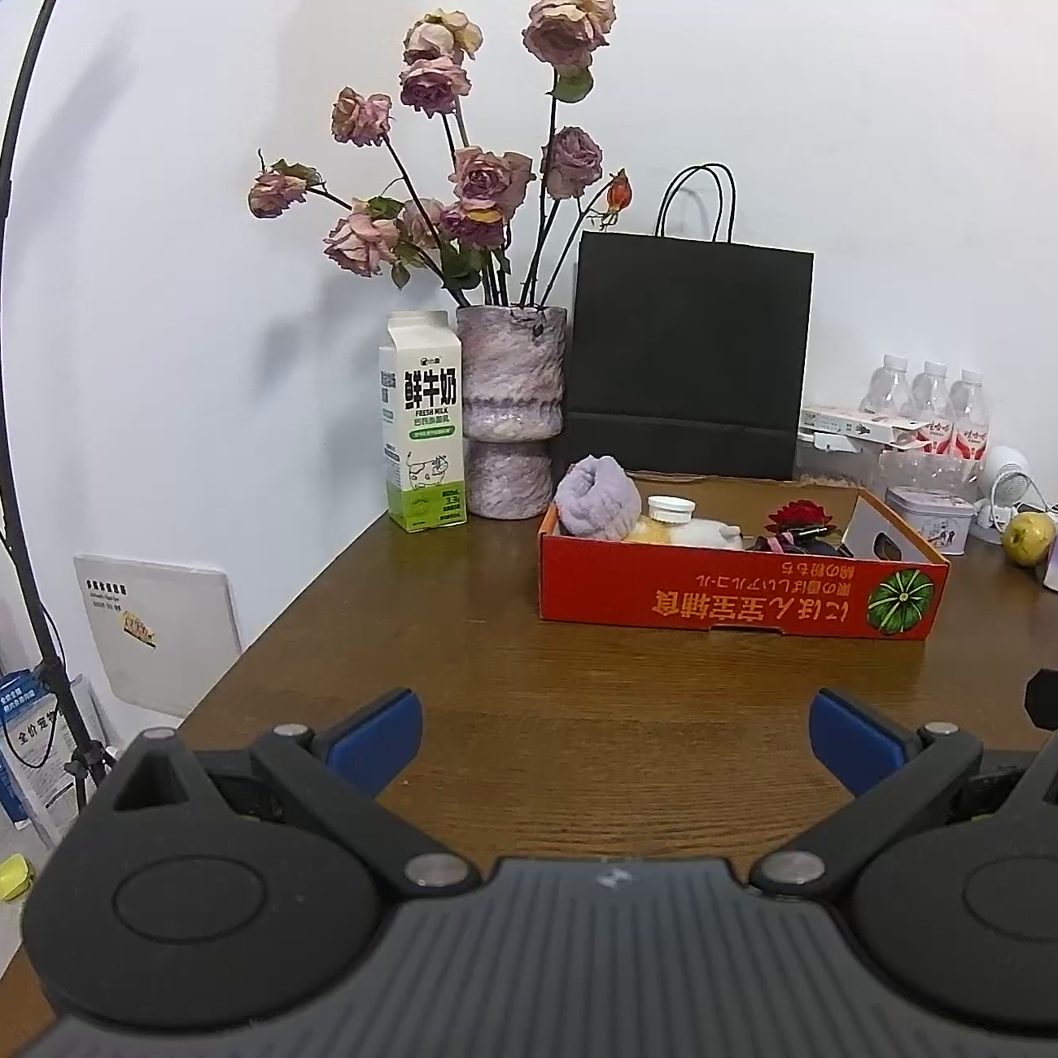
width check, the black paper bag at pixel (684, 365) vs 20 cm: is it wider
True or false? True
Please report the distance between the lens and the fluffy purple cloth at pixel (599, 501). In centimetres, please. 47.3
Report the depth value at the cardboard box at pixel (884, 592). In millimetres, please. 445
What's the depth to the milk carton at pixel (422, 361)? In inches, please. 22.7
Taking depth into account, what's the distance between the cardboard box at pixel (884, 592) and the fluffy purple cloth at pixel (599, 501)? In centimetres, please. 23.7
